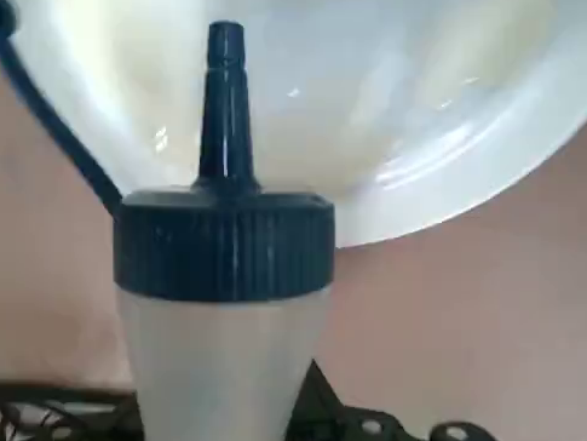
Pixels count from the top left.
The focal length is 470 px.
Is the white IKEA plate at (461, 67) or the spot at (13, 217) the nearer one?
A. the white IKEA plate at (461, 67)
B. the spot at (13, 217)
A
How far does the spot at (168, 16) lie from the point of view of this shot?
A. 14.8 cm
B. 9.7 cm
A
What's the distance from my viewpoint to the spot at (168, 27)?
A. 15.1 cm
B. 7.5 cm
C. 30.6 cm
A
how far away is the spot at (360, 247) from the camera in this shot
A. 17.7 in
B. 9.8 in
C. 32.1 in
B
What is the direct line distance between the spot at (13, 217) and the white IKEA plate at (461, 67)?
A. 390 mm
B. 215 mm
B
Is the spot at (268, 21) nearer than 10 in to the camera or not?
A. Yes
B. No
A
